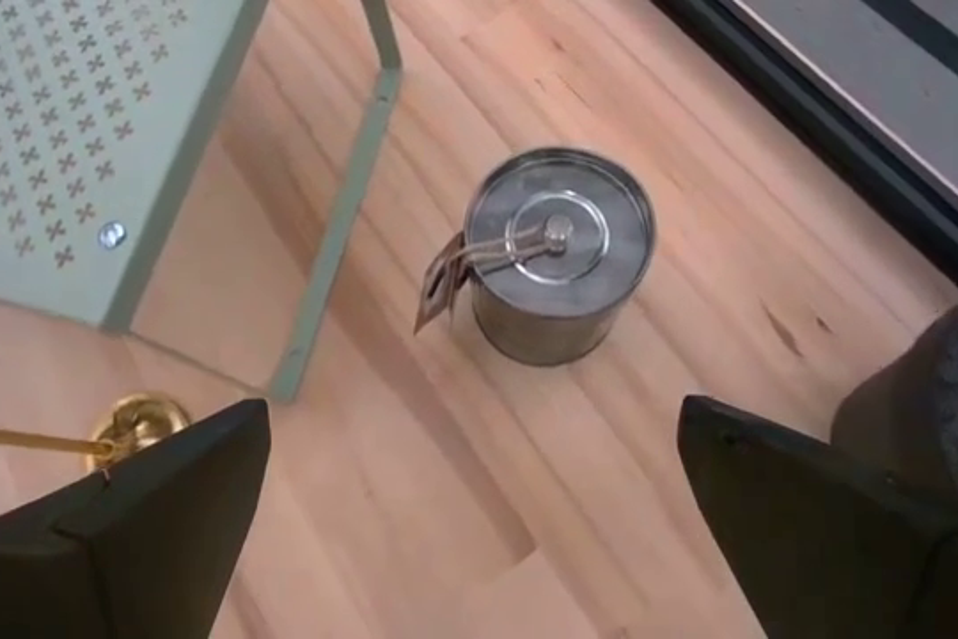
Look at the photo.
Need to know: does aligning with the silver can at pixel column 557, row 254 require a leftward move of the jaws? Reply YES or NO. NO
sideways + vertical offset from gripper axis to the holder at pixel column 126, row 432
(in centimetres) Go 17.4 centimetres to the left and 11.0 centimetres down.
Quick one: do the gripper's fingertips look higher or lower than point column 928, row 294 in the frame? The gripper's fingertips are lower in the frame.
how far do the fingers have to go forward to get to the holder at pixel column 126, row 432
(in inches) 7.0 inches forward.
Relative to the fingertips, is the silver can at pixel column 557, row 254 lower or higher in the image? The silver can at pixel column 557, row 254 is higher in the image.
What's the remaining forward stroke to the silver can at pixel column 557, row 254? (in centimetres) Roughly 13.4 centimetres.
